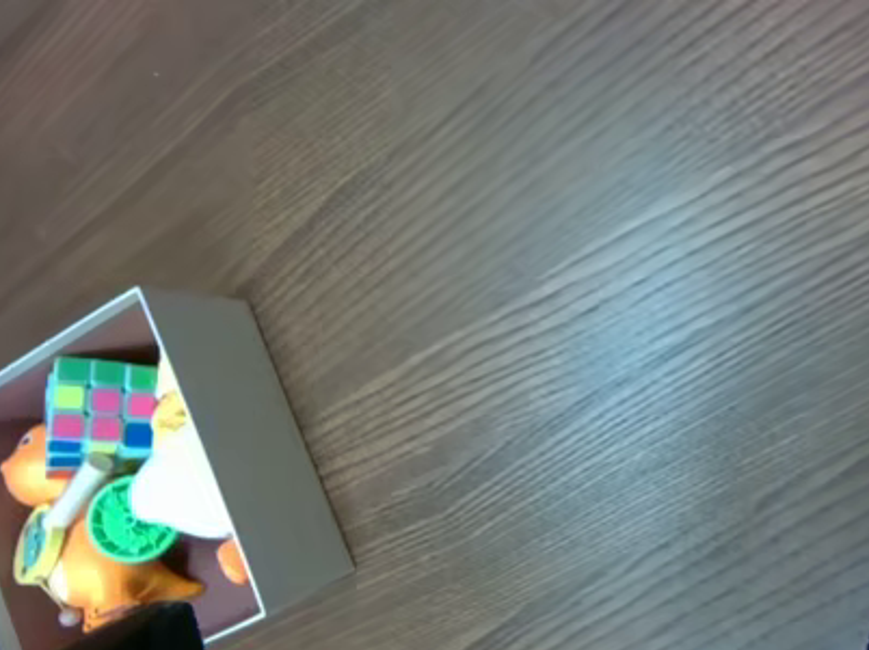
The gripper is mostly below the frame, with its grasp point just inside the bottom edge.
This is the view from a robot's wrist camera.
sideways offset the colourful puzzle cube at (100, 396) vs gripper
A) right 10.1 inches
B) left 10.1 inches
=> B
sideways offset the green disc at (132, 540) vs gripper
A) right 9.3 inches
B) left 9.3 inches
=> B
sideways offset the orange toy animal at (94, 584) vs gripper
A) right 10.4 inches
B) left 10.4 inches
=> B
gripper pushed 7 inches where it points... still short of the green disc at (132, 540)?
A) Yes
B) No
=> A
Ignoring left-right and up-down, how far ahead of the fingers along the gripper's pointing direction is the orange toy animal at (94, 584)?
A) 10.3 inches
B) 1.8 inches
C) 3.2 inches
D) 5.8 inches
=> A
